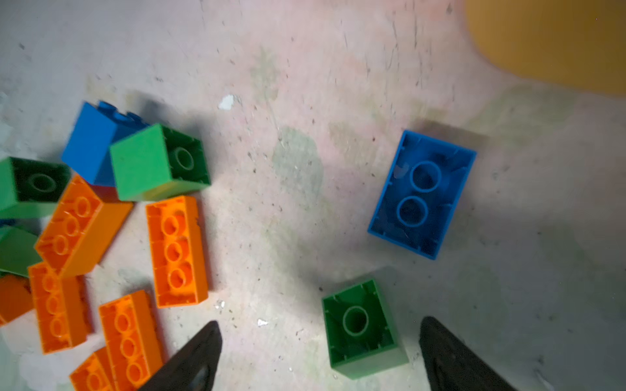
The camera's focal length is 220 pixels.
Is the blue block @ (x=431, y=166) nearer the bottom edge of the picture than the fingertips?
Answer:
no
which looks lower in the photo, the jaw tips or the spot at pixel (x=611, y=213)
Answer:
the jaw tips
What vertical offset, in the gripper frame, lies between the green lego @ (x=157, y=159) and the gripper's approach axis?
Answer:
2.1 in up
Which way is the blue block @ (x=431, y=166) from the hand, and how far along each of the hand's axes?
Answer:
2.1 in to the right, 2.2 in up and 1.4 in forward
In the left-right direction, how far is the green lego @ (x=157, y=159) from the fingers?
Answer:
3.5 in to the left
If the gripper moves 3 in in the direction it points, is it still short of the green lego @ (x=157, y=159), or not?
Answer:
no
